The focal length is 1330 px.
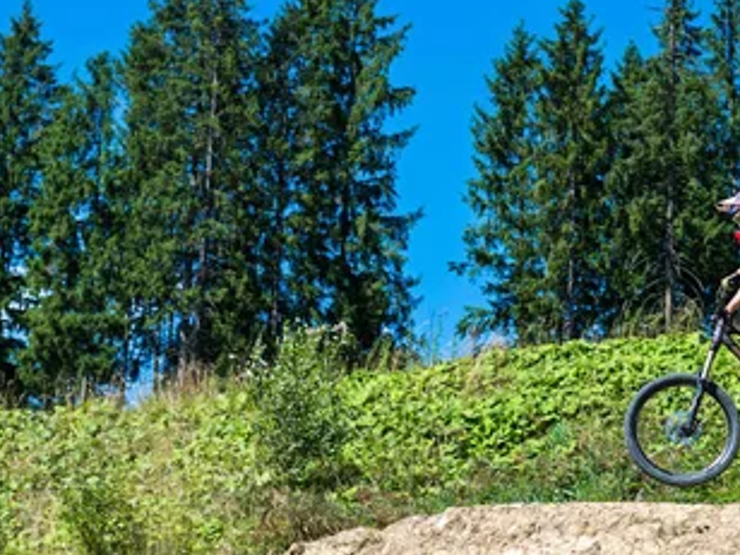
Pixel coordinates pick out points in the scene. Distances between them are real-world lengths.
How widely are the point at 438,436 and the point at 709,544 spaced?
4854 mm

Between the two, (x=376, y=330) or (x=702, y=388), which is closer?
(x=702, y=388)

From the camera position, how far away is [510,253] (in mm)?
35148

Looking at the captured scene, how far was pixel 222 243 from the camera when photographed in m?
33.7

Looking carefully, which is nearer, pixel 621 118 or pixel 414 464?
pixel 414 464

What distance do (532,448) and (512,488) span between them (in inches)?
37.5

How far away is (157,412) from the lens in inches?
646

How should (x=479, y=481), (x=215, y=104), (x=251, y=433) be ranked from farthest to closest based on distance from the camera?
(x=215, y=104)
(x=251, y=433)
(x=479, y=481)

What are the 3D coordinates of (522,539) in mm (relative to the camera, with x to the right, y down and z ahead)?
(1017, 1754, 8795)

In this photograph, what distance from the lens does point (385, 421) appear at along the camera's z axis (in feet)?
43.4

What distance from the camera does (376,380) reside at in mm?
15164

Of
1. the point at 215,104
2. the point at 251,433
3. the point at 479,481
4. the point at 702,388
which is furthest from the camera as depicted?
the point at 215,104

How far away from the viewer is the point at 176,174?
108 feet

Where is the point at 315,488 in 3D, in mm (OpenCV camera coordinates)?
(-484, 1894, 11937)

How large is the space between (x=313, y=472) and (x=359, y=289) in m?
22.5

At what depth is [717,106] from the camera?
3999 centimetres

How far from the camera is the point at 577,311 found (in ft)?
118

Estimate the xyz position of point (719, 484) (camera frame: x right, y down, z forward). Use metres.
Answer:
(2.84, 1.68, 10.55)

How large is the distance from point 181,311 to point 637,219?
1209 cm

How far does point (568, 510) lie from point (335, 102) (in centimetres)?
2722

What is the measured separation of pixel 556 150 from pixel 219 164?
891cm

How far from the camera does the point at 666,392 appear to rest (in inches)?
362

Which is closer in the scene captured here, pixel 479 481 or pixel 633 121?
pixel 479 481
